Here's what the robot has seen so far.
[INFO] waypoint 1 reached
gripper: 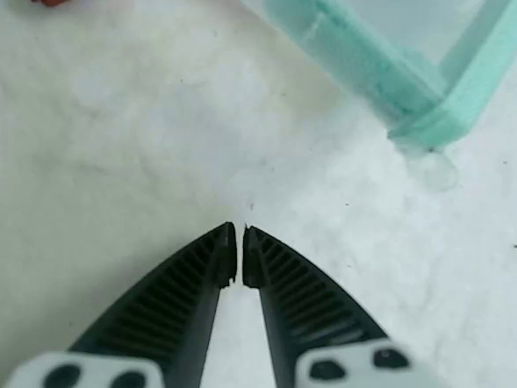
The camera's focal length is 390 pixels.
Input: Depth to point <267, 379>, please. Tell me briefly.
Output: I'd say 16.5 cm.
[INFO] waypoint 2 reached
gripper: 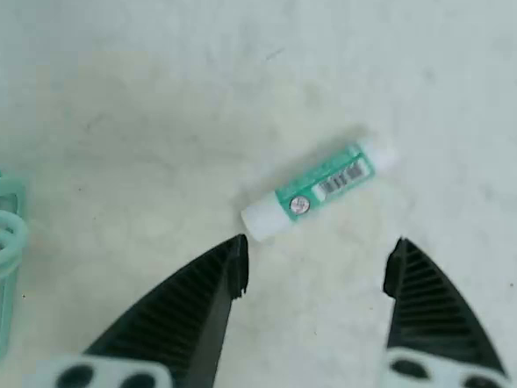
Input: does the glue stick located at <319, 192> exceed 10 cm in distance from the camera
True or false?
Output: True
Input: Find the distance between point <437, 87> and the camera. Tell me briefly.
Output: It's about 20.4 cm away.
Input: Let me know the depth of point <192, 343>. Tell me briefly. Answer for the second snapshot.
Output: About 9.1 cm from the camera.
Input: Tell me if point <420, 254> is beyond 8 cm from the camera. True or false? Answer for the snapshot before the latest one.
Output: True
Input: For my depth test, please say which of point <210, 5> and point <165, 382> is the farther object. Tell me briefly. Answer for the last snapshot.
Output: It would be point <210, 5>.
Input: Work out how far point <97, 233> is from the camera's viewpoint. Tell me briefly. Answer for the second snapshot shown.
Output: Point <97, 233> sits about 23.7 cm away.
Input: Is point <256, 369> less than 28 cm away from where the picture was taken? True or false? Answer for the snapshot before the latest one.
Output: True
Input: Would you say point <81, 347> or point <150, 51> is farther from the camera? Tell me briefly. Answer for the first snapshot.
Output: Point <150, 51> is farther.
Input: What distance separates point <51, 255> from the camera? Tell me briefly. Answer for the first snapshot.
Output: Close to 15.1 cm.
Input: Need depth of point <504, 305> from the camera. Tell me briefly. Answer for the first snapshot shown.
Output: The depth is 18.6 cm.
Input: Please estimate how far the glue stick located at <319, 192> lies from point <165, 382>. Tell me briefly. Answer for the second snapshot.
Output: I'd say 14.8 cm.
